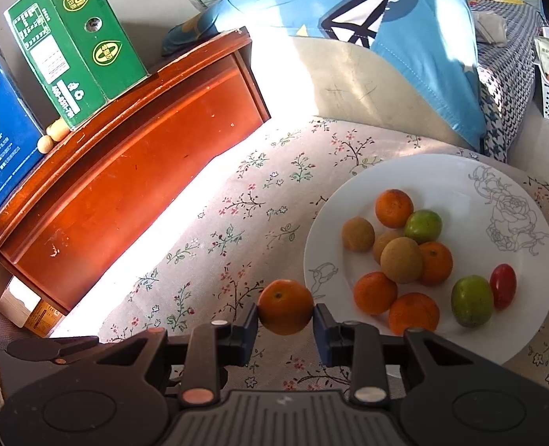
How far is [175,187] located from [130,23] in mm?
524

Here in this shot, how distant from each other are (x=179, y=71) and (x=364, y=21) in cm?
23.1

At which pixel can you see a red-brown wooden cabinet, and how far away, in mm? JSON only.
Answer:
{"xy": [130, 161], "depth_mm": 348}

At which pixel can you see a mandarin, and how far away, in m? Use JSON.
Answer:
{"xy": [285, 306], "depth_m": 0.124}

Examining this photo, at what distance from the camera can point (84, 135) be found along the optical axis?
0.923 ft

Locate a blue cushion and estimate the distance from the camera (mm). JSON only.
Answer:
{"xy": [414, 55], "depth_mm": 224}

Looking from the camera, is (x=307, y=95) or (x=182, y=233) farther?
(x=307, y=95)

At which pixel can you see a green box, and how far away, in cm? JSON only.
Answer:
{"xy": [75, 43], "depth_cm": 22.7}

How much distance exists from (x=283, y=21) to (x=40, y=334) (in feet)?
2.248

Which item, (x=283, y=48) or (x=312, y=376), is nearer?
(x=312, y=376)

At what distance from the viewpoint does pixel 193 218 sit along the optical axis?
358 millimetres

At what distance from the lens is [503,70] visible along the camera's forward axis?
1.147ft

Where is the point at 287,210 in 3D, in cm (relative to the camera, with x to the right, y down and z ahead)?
(1.3, -1.2, 29.9)

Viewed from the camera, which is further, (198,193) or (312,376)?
(198,193)

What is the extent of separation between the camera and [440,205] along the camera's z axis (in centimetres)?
22.3

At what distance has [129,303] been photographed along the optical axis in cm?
29.8

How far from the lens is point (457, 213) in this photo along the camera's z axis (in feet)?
0.691

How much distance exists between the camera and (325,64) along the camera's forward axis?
317 millimetres

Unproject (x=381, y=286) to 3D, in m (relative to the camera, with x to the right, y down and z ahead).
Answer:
(0.068, 0.040, 0.175)

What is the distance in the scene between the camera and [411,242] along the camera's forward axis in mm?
169
